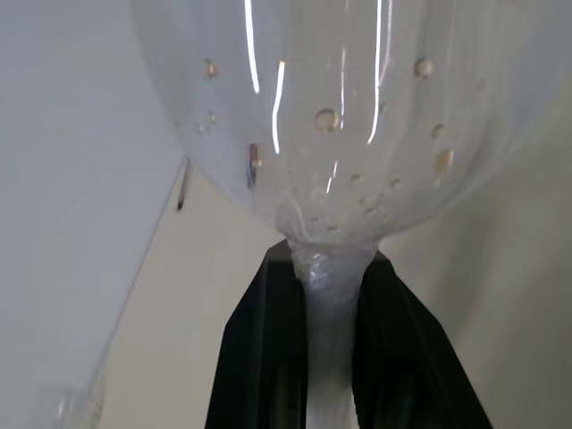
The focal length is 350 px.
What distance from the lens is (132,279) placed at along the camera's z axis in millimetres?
581

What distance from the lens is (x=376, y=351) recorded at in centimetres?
6.0

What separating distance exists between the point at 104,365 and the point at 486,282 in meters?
0.607

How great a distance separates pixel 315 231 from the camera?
6.5cm

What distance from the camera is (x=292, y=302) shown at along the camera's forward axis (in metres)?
0.063

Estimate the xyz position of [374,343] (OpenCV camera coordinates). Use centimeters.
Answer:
(1.6, 2.4, 6.1)

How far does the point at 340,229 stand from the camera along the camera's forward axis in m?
0.064

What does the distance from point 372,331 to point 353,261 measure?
13mm

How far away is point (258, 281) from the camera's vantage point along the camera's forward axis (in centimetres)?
6.8

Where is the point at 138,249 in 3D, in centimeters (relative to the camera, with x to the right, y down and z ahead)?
(-23.1, 6.8, 57.3)

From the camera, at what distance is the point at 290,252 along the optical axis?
0.241 ft

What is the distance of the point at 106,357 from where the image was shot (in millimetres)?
580

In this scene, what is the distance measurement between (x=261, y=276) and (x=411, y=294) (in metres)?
0.029

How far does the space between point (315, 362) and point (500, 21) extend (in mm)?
107

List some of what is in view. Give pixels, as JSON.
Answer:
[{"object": "wine glass", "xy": [339, 116]}]
